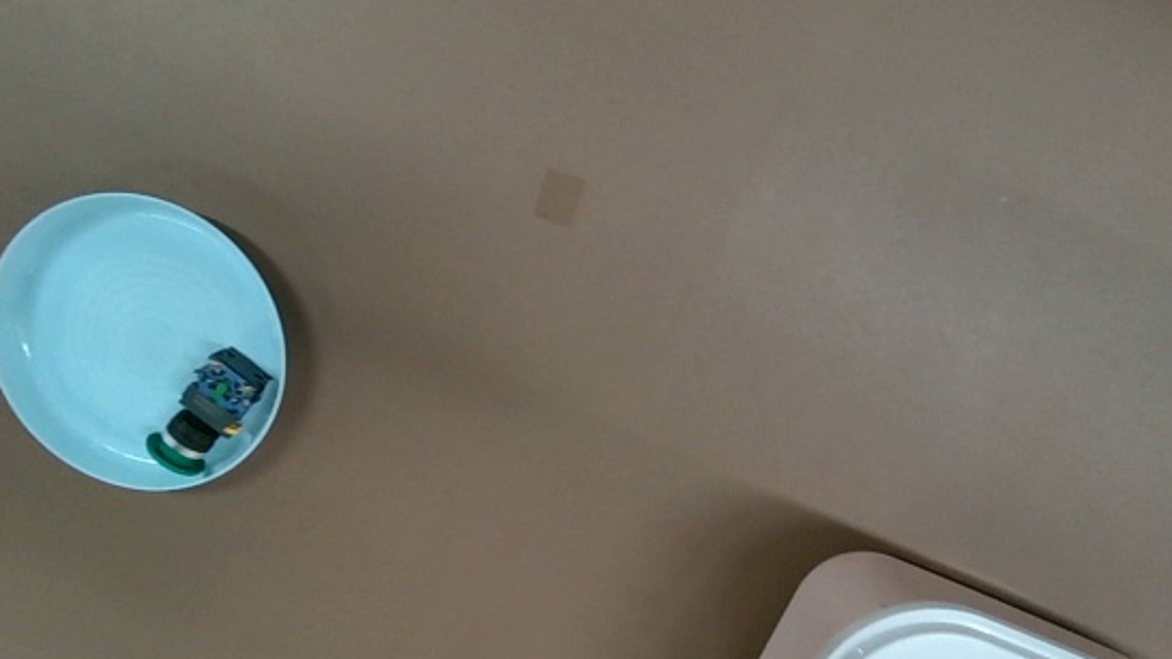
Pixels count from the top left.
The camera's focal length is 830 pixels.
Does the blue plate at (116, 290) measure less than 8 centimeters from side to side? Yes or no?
No
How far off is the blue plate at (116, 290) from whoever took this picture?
51.5 centimeters
